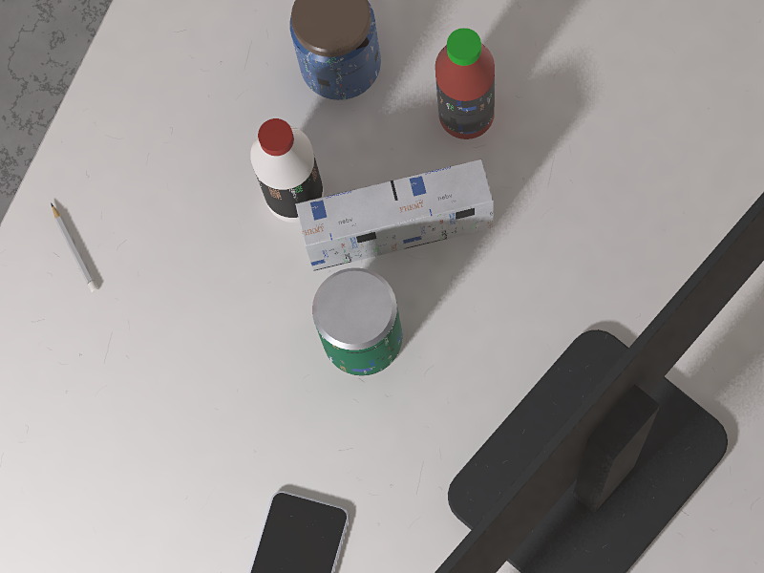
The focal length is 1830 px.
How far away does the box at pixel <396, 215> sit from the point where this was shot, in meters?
1.64 m
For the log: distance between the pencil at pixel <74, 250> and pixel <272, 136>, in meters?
0.26 m
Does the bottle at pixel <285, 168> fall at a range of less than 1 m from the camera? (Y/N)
N
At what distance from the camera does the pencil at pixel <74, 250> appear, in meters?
1.72 m
